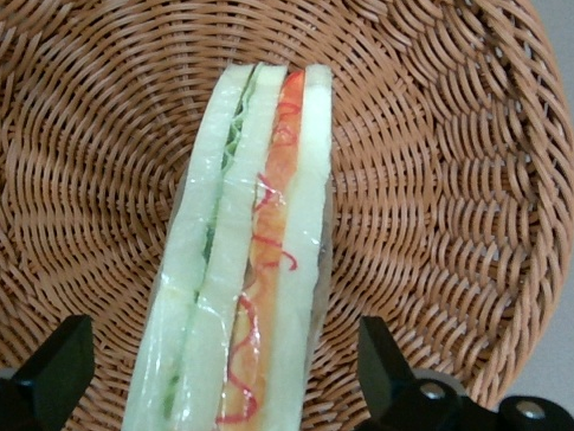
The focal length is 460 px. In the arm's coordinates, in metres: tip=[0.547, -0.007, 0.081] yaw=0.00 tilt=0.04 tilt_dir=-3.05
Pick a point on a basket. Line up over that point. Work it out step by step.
Basket: at (64, 25)
Where the gripper would land: (229, 323)
Gap right in the picture ≈ -0.082 m
Gap up in the picture ≈ 0.114 m
Picture right, in the arm's axes = (cos(yaw), sin(yaw)) = (cos(0.00), sin(0.00)) = (1.000, 0.000)
Picture up, in the arm's axes = (-sin(yaw), cos(yaw)) = (0.000, 1.000)
Move = gap right × picture right + gap up × picture up = -0.082 × (1.000, 0.000) + 0.114 × (0.000, 1.000) = (-0.082, 0.114) m
Goal = tip + move = (0.547, -0.007) + (-0.082, 0.114) = (0.465, 0.107) m
Length of the move = √((-0.082)² + 0.114²) = 0.140 m
Lined up before the move (within 0.02 m)? 0.140 ≥ 0.02, so no
